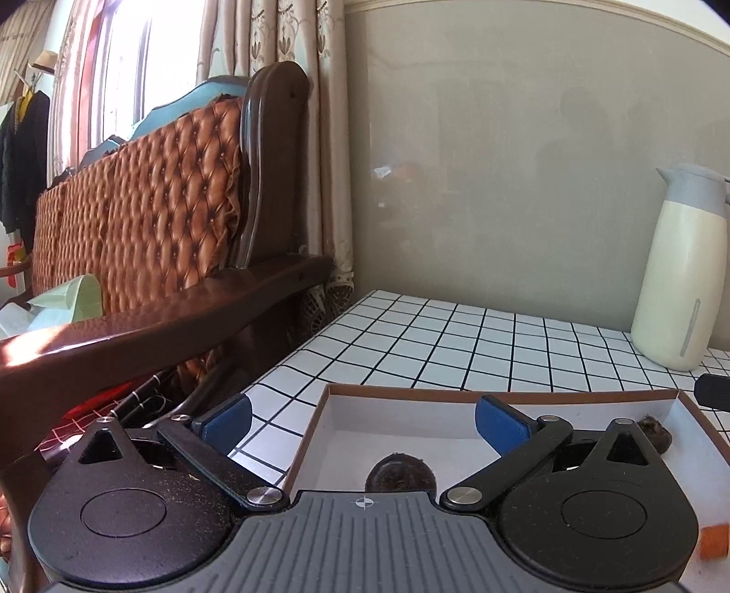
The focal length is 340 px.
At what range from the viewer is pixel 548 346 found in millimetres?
401

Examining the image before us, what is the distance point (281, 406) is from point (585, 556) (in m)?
0.288

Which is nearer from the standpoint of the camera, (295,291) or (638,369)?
(638,369)

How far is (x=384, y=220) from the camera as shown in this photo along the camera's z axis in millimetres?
583

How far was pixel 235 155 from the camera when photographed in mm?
443

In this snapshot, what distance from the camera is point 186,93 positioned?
1.748ft

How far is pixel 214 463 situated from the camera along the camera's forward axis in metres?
0.070

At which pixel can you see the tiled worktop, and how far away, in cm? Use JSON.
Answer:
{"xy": [456, 338], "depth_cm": 42.7}

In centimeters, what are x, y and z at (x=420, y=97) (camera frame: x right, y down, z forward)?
(9.3, -36.0, 47.8)

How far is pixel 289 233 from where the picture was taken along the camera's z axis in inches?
21.14

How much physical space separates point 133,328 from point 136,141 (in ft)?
1.929

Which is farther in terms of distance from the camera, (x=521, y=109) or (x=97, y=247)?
(x=97, y=247)

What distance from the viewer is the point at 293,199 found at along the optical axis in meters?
0.529

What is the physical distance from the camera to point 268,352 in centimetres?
48.7

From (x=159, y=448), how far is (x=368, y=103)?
1.969 feet

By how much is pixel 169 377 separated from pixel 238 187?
32.2 centimetres

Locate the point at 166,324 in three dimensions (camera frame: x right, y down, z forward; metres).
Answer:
(-0.190, 0.009, 0.290)

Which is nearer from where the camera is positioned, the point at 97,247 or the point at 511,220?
the point at 511,220
